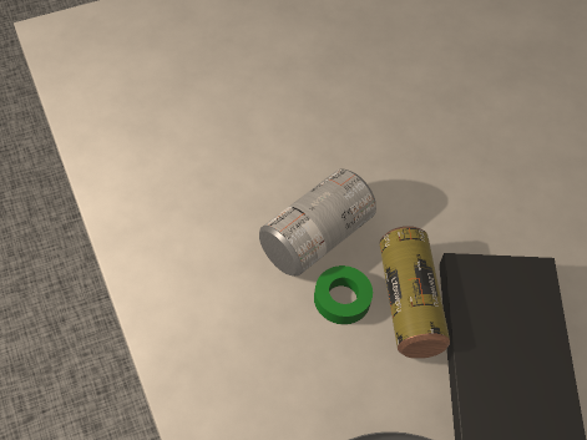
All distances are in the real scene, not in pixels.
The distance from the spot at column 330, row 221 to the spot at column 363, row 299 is 9.0 centimeters.
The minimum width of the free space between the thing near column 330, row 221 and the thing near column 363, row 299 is 1.3 centimeters.
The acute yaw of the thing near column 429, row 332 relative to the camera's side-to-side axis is 85 deg.
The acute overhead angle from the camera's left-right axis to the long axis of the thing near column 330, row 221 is 44 deg.
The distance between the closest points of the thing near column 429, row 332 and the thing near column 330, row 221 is 2.6 centimeters.
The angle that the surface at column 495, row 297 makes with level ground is 0 deg.
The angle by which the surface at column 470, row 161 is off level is 0 deg.
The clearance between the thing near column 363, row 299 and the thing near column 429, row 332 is 1.5 centimeters.
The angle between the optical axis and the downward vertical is 33 deg.
